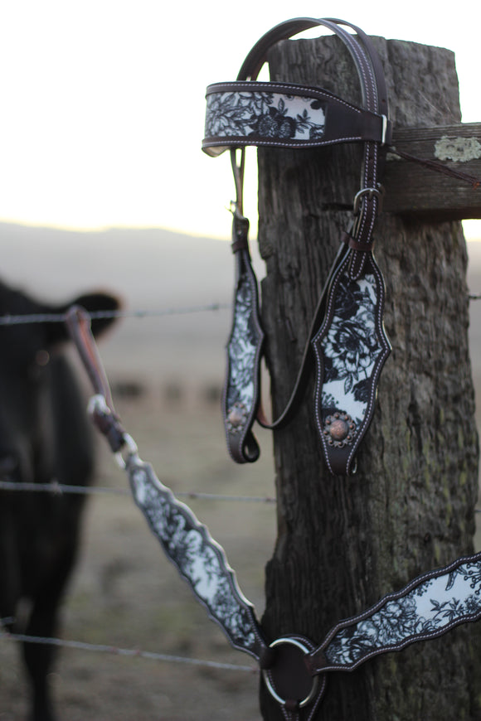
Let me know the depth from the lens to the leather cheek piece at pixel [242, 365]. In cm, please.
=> approximately 110.1 centimetres
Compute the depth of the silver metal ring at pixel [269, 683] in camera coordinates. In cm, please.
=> approximately 108.6 centimetres
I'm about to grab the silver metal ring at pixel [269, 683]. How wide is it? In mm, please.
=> approximately 70 millimetres
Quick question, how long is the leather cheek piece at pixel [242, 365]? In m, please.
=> approximately 0.244 metres
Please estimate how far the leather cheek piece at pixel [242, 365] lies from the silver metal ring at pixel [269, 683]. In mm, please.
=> approximately 318 millimetres
